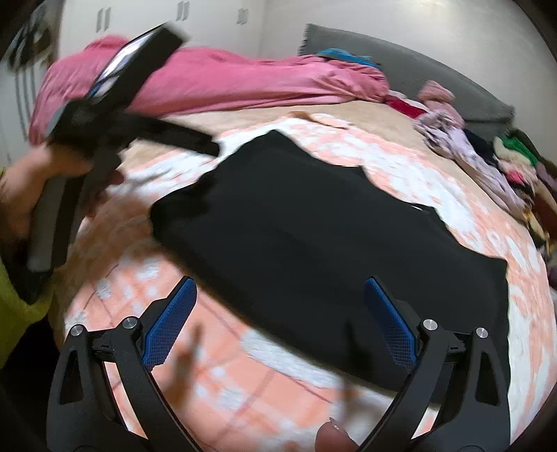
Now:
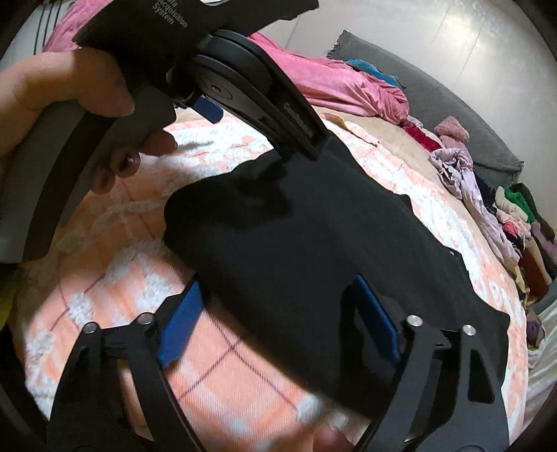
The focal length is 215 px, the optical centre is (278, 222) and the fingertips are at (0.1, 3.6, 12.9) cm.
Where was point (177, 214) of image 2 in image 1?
[158, 220]
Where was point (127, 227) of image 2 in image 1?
[130, 234]
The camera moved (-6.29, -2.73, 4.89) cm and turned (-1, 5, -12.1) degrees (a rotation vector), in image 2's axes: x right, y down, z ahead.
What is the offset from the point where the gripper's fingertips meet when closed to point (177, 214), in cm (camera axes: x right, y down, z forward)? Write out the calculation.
Match in image 1: (158, 220)
Lens distortion: too large to triangulate
Depth: about 11.7 cm
Right of the camera: about -5.9 cm
Down from the camera: about -0.5 cm
From the fingertips = (right, down, depth) - fingertips = (-5.9, -0.5, 11.7) - (0.1, 3.6, 12.9) = (-6.0, -4.1, -1.2) cm
Between the fingers? no
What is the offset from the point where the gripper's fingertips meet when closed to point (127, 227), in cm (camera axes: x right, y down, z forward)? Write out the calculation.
Match in image 1: (130, 234)
Lens distortion: too large to triangulate
Depth: about 11.6 cm
Right of the camera: about -9.9 cm
Down from the camera: about 0.4 cm
From the fingertips = (right, down, depth) - fingertips = (-9.9, 0.4, 11.6) - (0.1, 3.6, 12.9) = (-10.0, -3.2, -1.3) cm
Between the fingers? no
